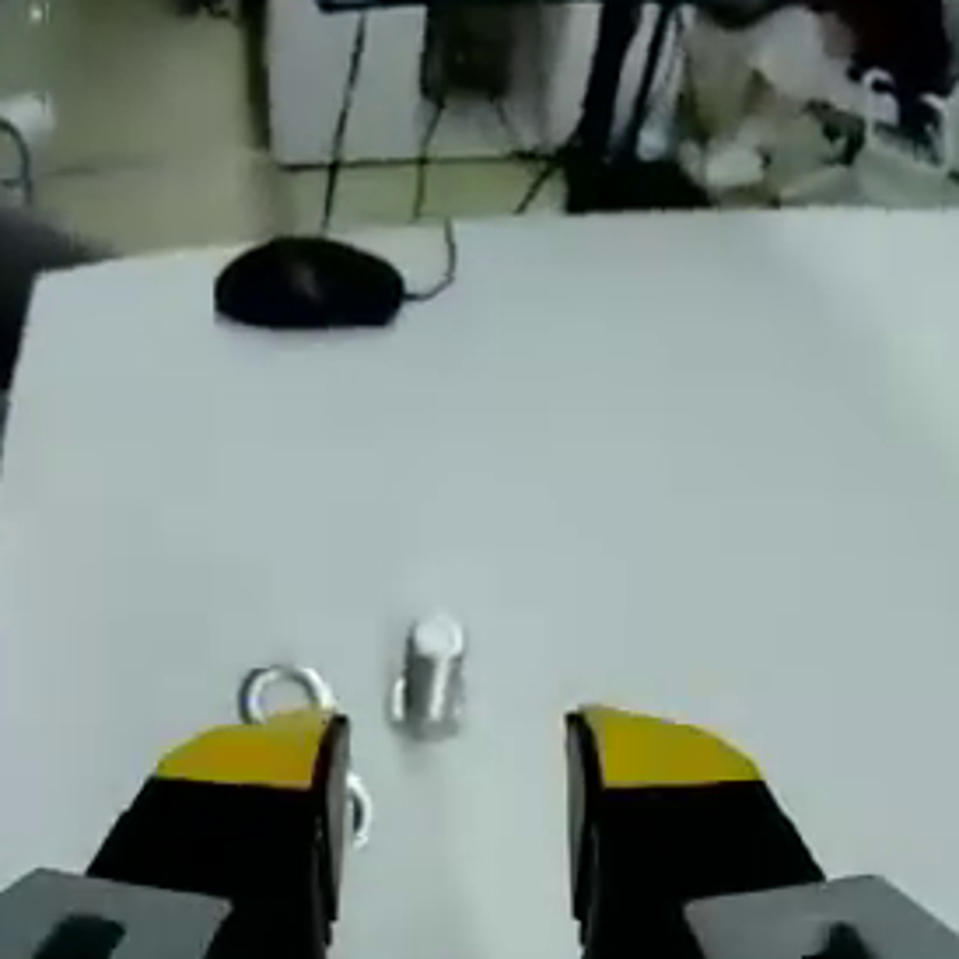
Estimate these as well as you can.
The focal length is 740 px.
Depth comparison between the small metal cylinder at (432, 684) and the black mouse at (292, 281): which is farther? the black mouse
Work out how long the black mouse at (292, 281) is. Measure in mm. 115 mm
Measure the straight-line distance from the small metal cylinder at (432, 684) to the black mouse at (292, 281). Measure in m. 0.265 m
